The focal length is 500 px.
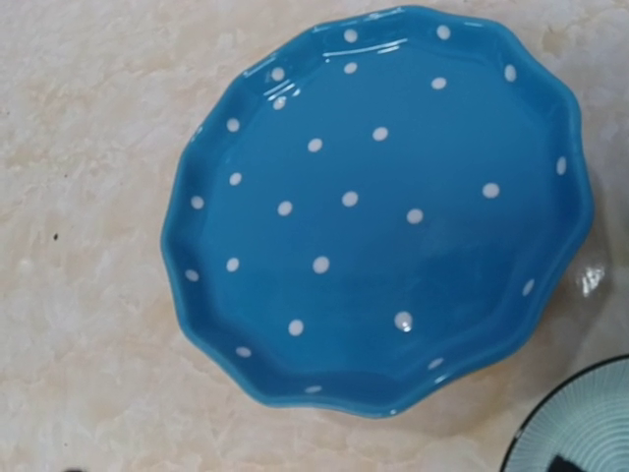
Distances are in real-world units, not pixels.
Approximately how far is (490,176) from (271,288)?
0.350ft

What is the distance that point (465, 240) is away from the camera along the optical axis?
19.5 cm

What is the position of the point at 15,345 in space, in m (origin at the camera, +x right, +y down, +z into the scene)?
(-0.209, 0.077, 0.321)

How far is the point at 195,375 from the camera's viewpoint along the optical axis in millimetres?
271

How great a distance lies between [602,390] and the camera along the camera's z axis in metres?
0.173

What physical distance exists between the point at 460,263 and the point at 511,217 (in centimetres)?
2.7

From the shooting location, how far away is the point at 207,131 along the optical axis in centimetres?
26.4

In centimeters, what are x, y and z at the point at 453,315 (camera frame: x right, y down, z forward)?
(5.5, 3.0, 18.6)

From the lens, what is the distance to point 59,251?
1.090 ft

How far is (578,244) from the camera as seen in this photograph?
0.162 meters

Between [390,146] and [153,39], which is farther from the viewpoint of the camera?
[153,39]

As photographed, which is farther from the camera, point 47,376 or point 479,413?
point 47,376

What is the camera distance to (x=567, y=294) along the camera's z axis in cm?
22.4

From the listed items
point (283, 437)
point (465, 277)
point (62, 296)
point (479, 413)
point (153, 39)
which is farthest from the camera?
point (153, 39)

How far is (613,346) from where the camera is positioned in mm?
210

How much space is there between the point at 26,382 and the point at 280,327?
212mm

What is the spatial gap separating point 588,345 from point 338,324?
0.393ft

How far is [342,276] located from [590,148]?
0.150 meters

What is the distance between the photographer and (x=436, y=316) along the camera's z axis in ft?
0.618

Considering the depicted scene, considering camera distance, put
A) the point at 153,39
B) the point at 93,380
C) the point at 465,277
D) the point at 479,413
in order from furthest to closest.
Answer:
the point at 153,39, the point at 93,380, the point at 479,413, the point at 465,277

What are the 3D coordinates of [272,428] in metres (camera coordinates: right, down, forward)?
(-0.019, 0.099, 0.249)

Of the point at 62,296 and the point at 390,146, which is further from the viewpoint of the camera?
the point at 62,296

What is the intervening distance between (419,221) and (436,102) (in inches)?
2.36
